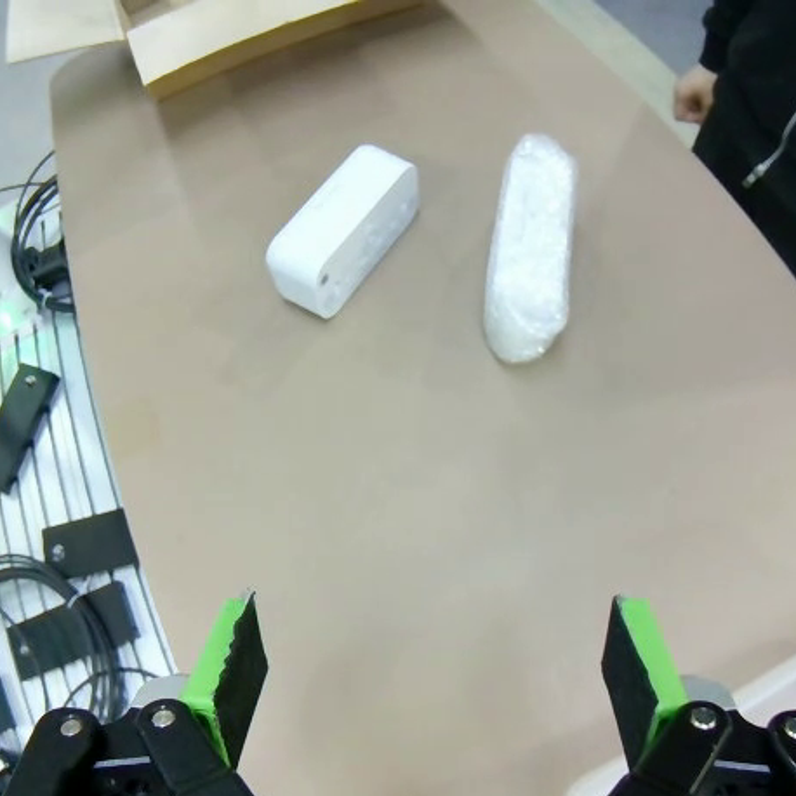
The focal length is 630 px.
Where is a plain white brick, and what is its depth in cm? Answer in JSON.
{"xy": [344, 230], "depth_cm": 43.7}
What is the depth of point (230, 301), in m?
0.507
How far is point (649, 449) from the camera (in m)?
0.439
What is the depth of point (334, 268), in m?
0.446
